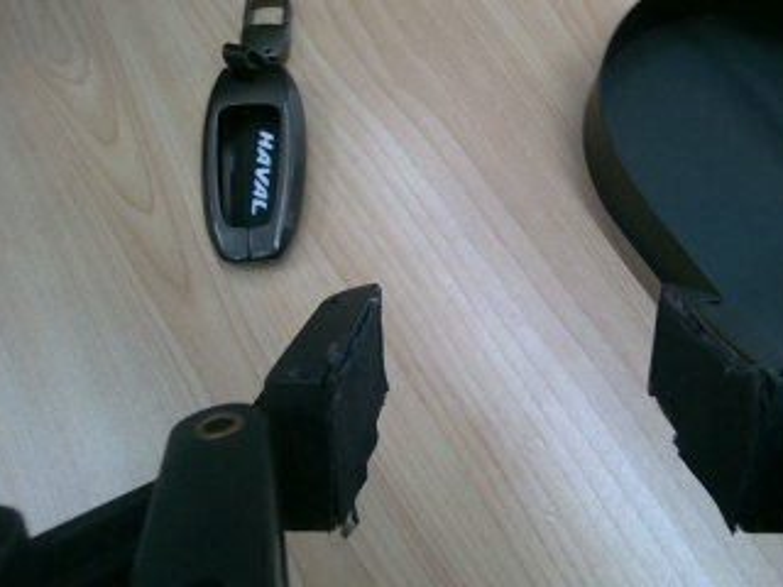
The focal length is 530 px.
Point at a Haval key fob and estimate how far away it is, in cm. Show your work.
Pixel: (253, 152)
Endpoints: (206, 130), (304, 130)
Apparent span = 304 - 206 = 98 px
Actual span ≈ 3.8 cm
Depth = focal length * actual span / apparent span = 530 * 3.8 / 98 = 20.6 cm
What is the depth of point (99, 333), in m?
0.206
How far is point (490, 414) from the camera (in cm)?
20.5
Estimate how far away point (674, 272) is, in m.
0.213
